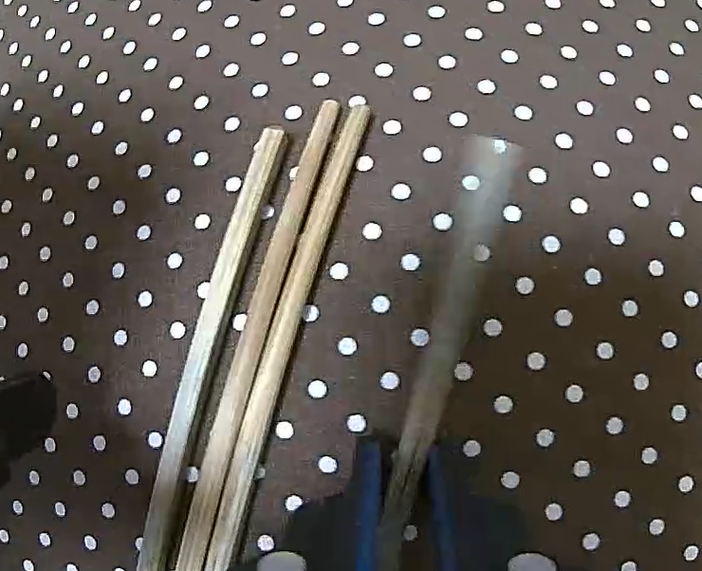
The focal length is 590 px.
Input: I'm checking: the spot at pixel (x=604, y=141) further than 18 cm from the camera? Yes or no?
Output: no
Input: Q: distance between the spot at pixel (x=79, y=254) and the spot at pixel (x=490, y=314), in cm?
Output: approximately 9.3 cm
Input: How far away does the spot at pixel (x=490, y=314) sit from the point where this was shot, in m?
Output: approximately 0.110 m
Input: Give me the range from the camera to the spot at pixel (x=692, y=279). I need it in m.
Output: approximately 0.105 m
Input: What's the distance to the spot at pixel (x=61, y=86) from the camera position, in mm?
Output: approximately 139 mm
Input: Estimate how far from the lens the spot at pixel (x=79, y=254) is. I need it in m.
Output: approximately 0.126 m
